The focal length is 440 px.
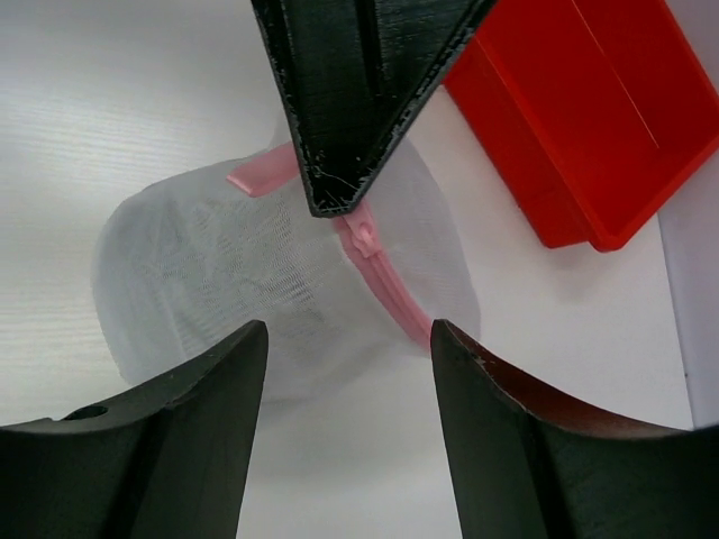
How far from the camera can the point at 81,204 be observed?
0.297 metres

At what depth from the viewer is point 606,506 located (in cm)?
5.4

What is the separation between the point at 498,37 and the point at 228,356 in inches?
19.34

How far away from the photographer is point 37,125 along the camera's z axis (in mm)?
295

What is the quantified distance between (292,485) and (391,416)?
0.304 feet

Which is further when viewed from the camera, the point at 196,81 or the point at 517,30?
the point at 517,30

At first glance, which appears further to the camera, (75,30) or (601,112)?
(601,112)

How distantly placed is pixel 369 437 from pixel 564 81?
454 millimetres

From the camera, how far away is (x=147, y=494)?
0.211 ft

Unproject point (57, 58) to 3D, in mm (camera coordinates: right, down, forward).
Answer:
(-213, -151, 307)

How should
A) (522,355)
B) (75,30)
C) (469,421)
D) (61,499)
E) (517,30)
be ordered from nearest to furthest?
(61,499), (469,421), (75,30), (522,355), (517,30)

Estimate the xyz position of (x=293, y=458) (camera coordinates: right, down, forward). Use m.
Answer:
(-0.048, 0.136, 0.322)

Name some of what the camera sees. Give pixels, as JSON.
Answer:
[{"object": "pink zip", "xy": [388, 286]}]

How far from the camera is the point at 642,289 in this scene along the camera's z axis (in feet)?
1.660

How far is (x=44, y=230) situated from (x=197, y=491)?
0.277 meters

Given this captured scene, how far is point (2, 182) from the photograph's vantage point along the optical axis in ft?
0.925

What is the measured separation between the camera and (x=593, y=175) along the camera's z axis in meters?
0.500

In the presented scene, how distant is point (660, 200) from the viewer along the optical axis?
0.425 metres
